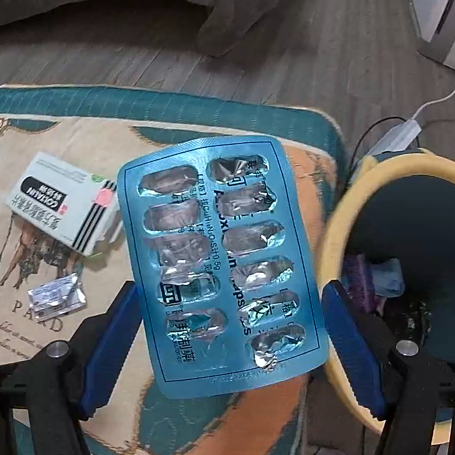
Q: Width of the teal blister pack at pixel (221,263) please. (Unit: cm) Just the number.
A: 6.5
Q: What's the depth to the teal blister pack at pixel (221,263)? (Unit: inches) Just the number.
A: 4.3
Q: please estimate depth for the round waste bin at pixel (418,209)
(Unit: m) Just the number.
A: 0.290
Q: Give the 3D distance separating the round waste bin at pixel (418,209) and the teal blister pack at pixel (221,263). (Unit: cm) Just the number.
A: 27.1
